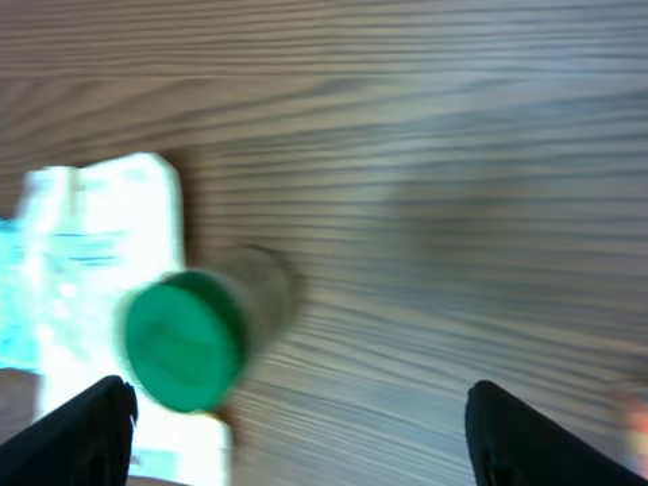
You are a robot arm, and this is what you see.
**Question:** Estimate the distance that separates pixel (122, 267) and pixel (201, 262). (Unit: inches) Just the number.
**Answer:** 2.0

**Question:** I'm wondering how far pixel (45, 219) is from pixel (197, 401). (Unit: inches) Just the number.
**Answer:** 7.2

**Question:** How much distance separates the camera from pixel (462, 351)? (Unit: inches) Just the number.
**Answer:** 9.5

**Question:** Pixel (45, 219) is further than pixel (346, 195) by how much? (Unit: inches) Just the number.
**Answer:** 1.8

